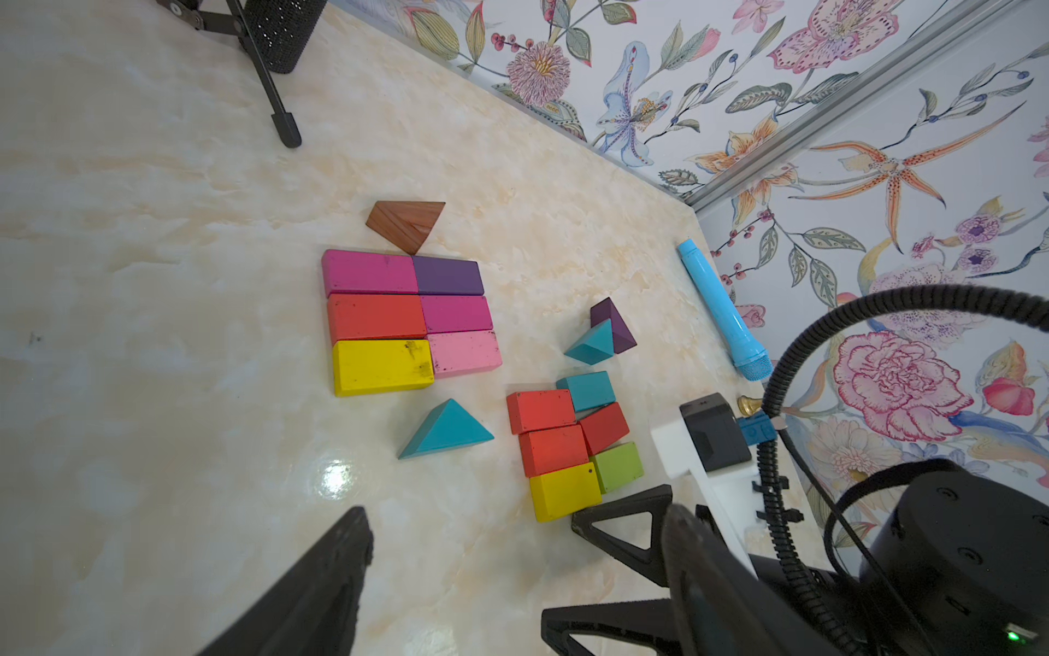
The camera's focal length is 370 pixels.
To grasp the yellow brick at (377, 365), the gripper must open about 0.03 metres.
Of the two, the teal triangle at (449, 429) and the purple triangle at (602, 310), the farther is the purple triangle.
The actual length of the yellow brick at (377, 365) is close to 0.06 metres.
